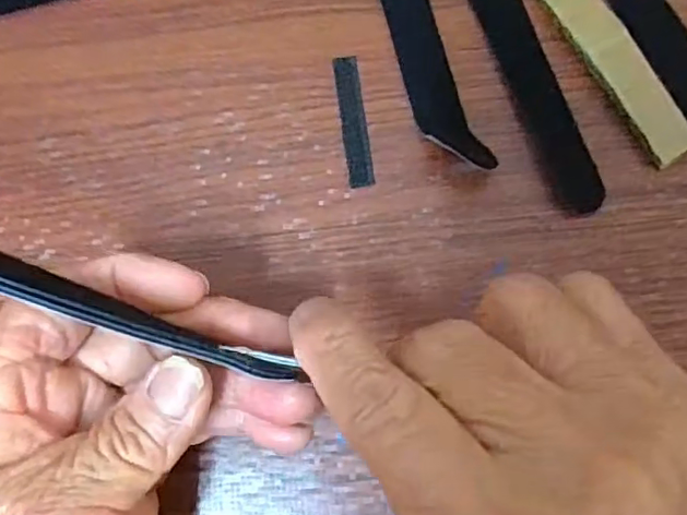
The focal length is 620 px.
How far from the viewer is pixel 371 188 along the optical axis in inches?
9.61

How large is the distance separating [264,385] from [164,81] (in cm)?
14.4

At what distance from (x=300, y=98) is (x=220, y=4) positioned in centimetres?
5.6

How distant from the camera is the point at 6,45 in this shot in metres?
0.257

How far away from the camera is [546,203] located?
0.240 metres

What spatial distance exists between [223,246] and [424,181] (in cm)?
8.3

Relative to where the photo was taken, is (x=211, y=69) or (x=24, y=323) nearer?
(x=24, y=323)

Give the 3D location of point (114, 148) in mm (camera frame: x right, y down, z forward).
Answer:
(-94, -45, 250)

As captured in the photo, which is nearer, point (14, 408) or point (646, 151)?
point (14, 408)

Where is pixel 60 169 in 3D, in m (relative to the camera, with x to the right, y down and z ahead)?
(-0.116, -0.036, 0.249)

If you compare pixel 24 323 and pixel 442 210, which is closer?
pixel 24 323

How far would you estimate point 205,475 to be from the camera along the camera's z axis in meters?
0.227

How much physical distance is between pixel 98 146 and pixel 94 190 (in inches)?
0.73

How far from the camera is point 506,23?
253 millimetres

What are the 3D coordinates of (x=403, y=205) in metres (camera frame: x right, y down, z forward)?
(0.023, -0.020, 0.243)

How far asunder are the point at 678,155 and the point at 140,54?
0.219m

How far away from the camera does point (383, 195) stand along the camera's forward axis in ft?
0.799

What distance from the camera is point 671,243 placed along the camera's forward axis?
236 millimetres

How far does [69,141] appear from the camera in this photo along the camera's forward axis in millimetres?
251

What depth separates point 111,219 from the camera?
0.245 metres

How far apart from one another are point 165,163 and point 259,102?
0.151ft
